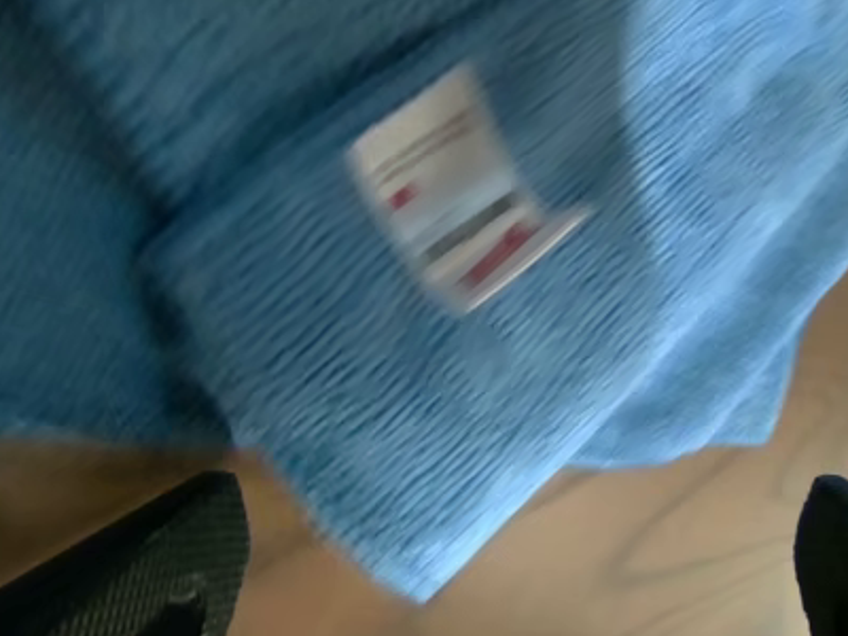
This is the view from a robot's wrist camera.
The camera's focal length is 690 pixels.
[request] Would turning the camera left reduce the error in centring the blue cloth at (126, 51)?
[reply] yes
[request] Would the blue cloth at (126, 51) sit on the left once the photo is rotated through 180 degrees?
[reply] no
